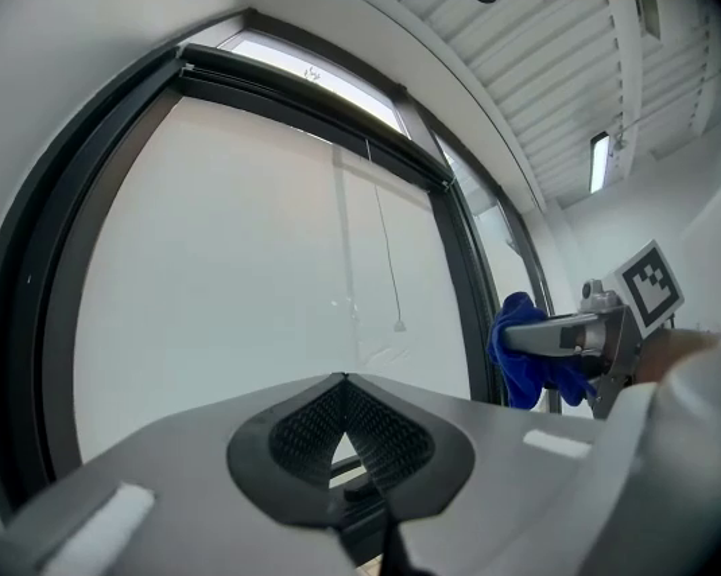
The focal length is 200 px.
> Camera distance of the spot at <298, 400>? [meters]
0.078m, roughly.
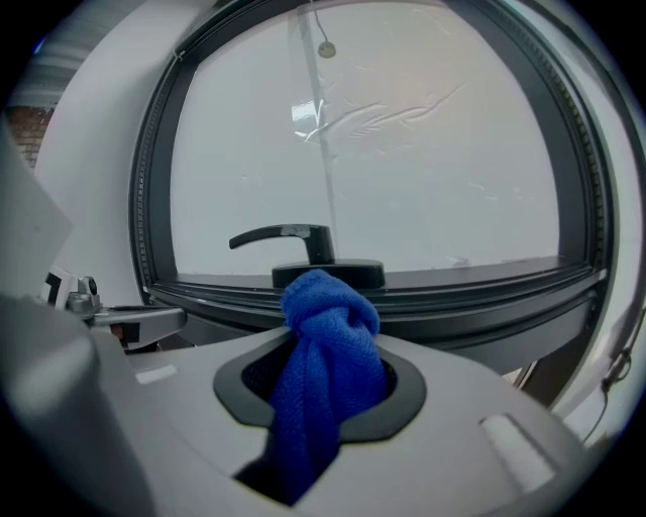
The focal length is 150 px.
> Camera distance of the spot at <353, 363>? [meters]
0.070m, roughly.
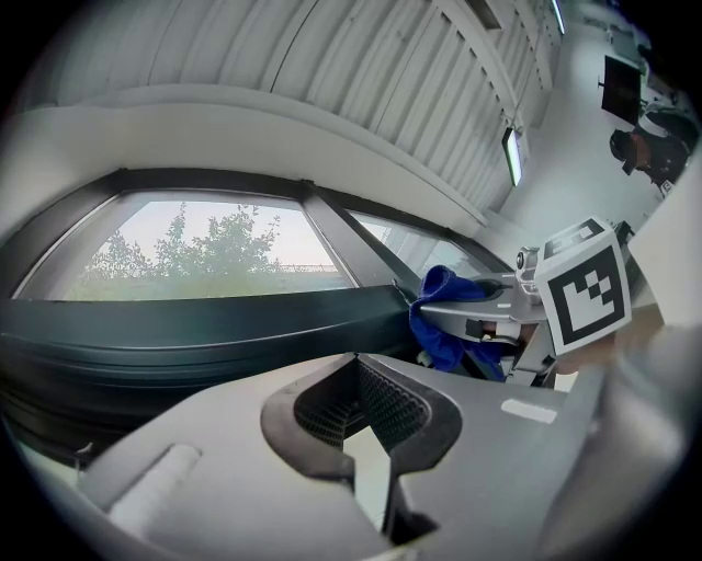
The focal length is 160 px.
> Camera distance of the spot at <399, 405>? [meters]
0.069m, roughly.
